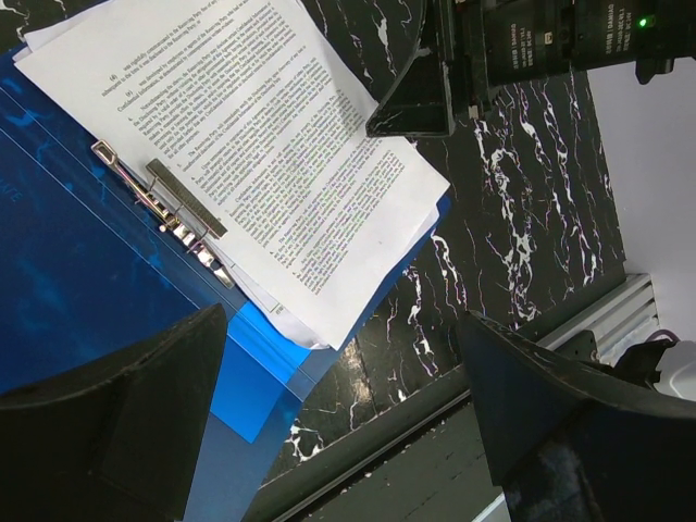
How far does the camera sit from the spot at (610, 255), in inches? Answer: ~25.3 inches.
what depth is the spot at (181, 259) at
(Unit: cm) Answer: ~31.0 centimetres.
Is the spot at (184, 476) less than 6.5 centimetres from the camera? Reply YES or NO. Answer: NO.
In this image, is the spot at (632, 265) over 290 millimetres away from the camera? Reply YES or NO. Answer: YES.
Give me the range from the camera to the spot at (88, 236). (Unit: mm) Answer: ~280 millimetres.
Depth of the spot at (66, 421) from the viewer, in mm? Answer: ~64 millimetres.
